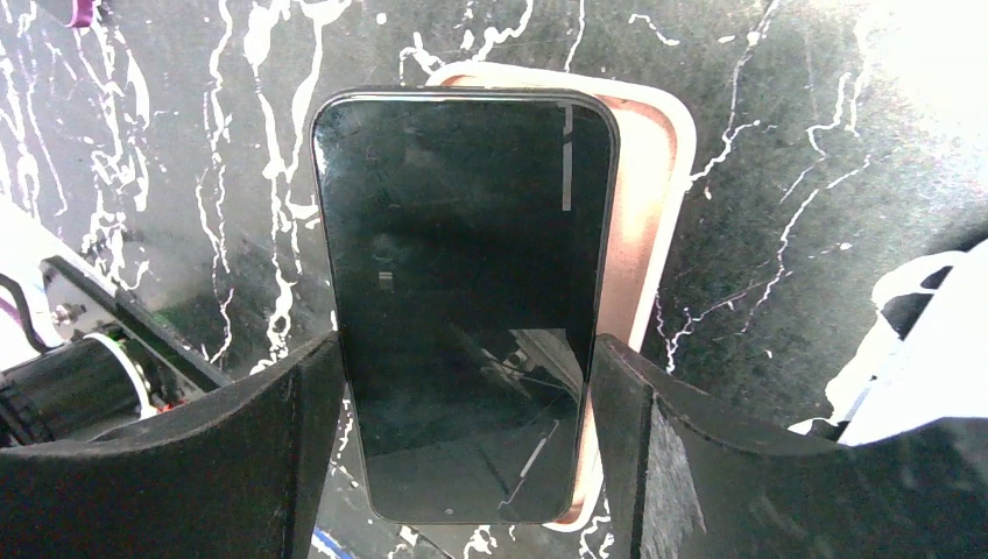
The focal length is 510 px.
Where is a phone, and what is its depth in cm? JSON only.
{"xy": [464, 174], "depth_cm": 11.9}
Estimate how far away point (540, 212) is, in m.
0.12
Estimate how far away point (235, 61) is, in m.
0.19
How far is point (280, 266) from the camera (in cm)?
22.2
